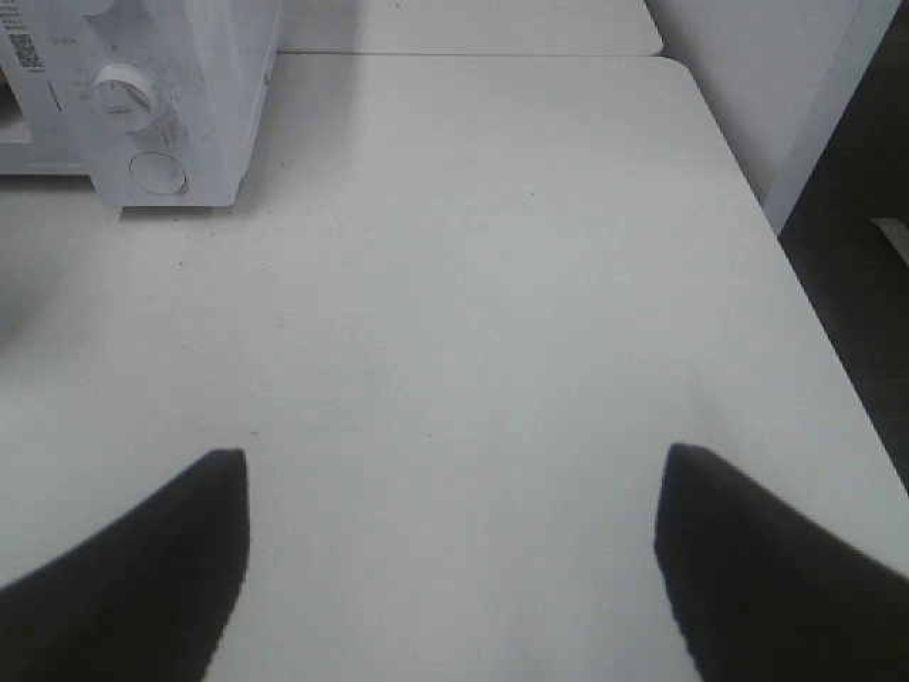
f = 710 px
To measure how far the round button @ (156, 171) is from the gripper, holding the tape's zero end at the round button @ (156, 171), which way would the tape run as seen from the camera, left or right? right
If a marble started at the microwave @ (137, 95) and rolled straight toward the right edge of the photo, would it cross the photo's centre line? yes
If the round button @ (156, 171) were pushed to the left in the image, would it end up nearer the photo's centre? no
